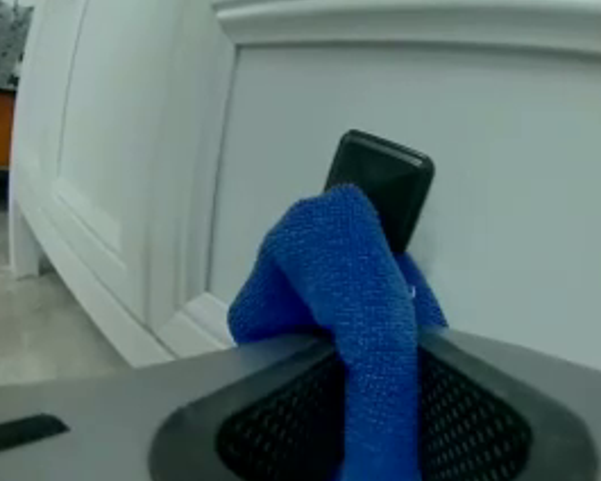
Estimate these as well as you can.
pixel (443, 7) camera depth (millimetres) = 77
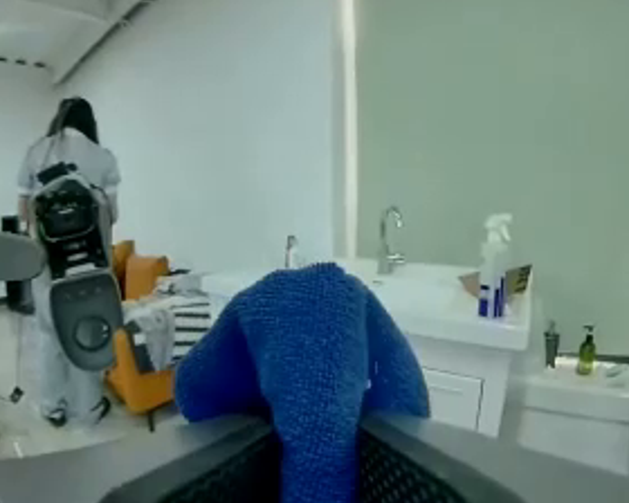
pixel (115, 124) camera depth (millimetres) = 2602
